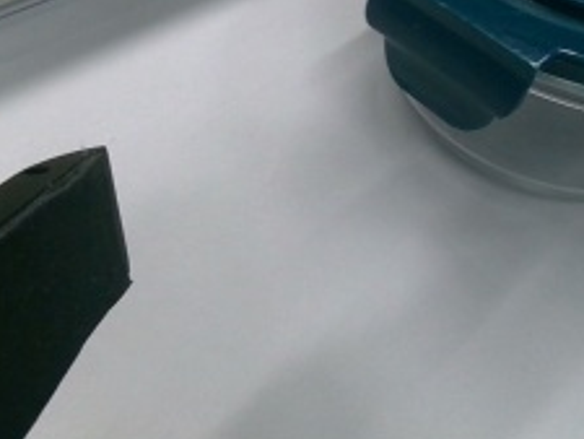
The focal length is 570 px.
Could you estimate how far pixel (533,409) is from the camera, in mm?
140 mm

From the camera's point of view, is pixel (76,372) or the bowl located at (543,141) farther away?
the bowl located at (543,141)

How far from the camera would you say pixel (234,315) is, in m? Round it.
0.16 m

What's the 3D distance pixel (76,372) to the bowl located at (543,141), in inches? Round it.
6 in

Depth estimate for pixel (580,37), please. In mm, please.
117 mm

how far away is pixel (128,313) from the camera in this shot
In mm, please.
161 mm

